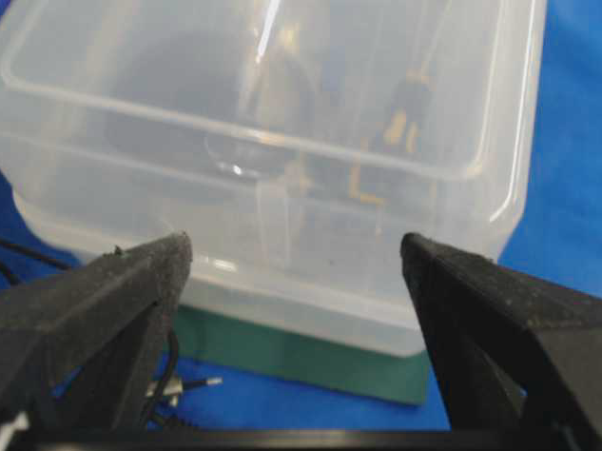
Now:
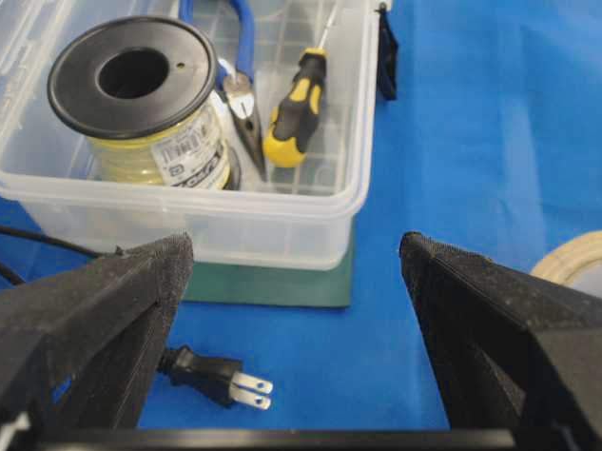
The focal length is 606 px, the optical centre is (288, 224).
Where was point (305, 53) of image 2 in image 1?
[404, 80]
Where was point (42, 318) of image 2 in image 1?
on the gripper
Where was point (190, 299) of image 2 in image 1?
[243, 368]
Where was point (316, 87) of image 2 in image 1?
[413, 126]
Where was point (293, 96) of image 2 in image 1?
[388, 134]
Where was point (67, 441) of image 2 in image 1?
on the gripper
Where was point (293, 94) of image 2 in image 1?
[388, 132]
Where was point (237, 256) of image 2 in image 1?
[302, 327]
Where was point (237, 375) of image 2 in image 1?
out of view
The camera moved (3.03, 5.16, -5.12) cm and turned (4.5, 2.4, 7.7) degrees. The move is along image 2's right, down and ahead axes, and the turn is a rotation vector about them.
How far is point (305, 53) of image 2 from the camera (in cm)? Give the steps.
Match in image 1: (404, 80)
Lens distortion: small
Corrected for the turn = (404, 80) rotated by (-4.5, -2.4, -7.7) degrees = (360, 118)
Shift in y = 118 - 53 = 65 px
Pixels from centre = 118 - 224 = -106 px
Depth = (focal length × move down - pixels from centre × move ahead) / shift = (606 × 5.16 - (-106) × (-5.12)) / 65 = (3126.96 - 542.72) / 65 = 2584.24 / 65 = 39.8 cm
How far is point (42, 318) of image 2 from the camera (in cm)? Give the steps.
Match in image 1: it moves with the camera, so can't triangulate
Depth by eye ≈ 9.7 cm
